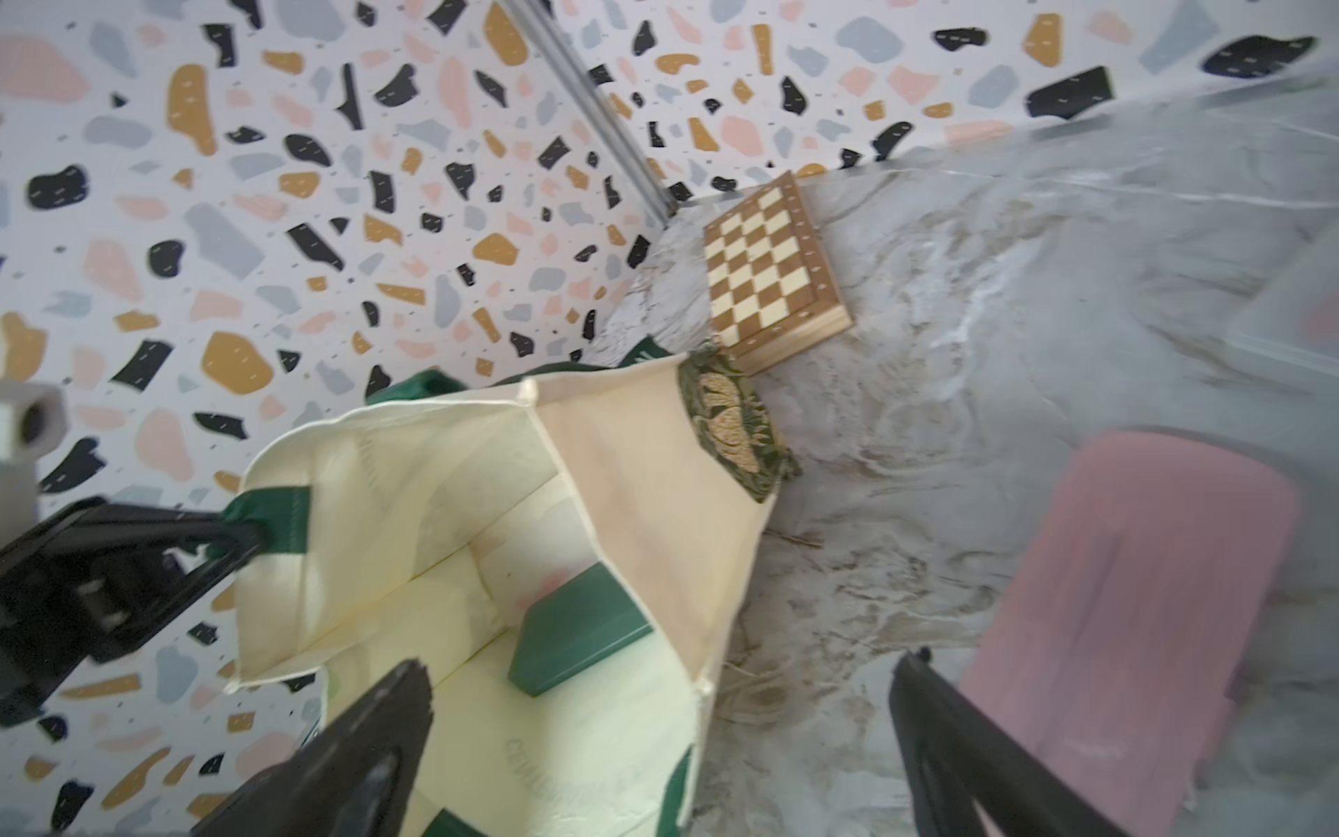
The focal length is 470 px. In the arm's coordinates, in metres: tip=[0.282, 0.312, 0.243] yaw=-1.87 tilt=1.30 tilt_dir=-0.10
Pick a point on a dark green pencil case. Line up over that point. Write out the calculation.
Dark green pencil case: at (579, 630)
Spot straight below the gripper: (931, 814)
Offset right in the picture: about -0.203 m
Offset up in the picture: about 0.110 m
Picture right, in the arm's axes = (cos(yaw), sin(yaw)) = (cos(-1.87), sin(-1.87)) = (-0.295, -0.956)
Picture up, in the arm's axes = (-sin(yaw), cos(yaw)) = (0.956, -0.295)
Move = offset right * picture right + offset up * picture up = -0.203 * (-0.295, -0.956) + 0.110 * (0.956, -0.295) = (0.165, 0.162) m
New position = tip + move = (0.282, 0.312) + (0.165, 0.162) = (0.447, 0.474) m
Distance to move = sqrt(0.165^2 + 0.162^2) = 0.231 m
Lined up before the move (within 0.02 m)? 0.231 >= 0.02, so no
